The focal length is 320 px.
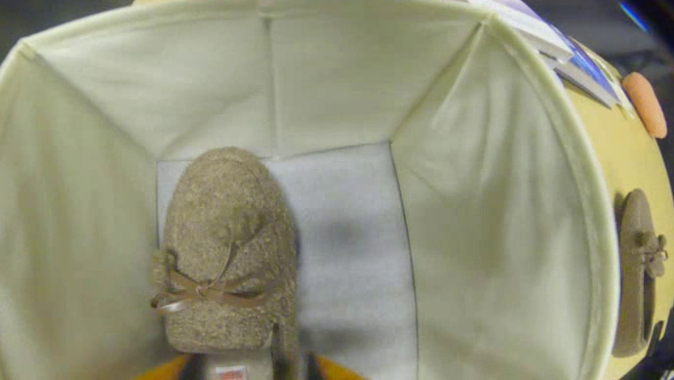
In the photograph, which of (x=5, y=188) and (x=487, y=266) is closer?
(x=5, y=188)

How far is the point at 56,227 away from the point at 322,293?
0.166 meters

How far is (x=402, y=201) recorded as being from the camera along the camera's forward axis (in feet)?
0.765

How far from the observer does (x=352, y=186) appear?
235 mm

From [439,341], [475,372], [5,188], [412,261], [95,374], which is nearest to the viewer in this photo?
[5,188]

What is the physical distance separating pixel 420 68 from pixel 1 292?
0.189 m

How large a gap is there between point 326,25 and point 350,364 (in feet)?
0.713

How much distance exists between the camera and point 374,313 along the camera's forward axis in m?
0.202

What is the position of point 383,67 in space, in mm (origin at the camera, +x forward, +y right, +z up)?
(134, 24, 63)

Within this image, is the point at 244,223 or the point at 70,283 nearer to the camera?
the point at 70,283

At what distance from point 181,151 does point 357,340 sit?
0.627ft

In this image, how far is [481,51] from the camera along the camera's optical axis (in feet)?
0.392

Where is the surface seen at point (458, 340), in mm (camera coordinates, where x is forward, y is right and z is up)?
(154, 75, -91)

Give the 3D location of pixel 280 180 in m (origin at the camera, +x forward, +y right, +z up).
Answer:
(0.228, -0.040, 0.008)

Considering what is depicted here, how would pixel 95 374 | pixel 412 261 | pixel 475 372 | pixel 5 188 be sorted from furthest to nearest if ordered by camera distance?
pixel 412 261, pixel 475 372, pixel 95 374, pixel 5 188

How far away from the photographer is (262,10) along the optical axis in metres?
0.092

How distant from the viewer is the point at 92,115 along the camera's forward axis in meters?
0.121

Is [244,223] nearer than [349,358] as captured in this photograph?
Yes

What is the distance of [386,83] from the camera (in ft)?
0.485

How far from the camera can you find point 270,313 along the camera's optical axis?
0.137 m

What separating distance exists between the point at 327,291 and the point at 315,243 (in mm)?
38

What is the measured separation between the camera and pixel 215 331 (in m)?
0.123

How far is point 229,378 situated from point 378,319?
11.1 cm
